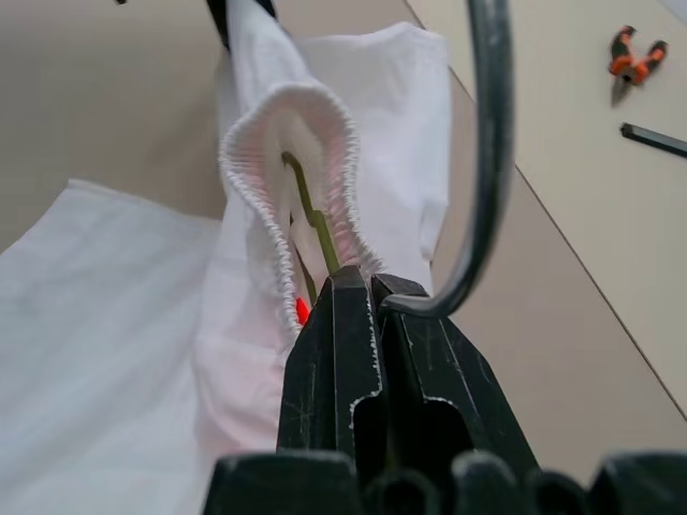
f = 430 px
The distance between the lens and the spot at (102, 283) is 23.2 cm.
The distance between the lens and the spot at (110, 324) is 22.0 cm.
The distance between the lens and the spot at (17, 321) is 21.3 cm.
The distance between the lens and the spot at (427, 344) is 6.5 cm.
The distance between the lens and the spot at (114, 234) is 24.9 cm.
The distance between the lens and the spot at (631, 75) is 39.9 cm.
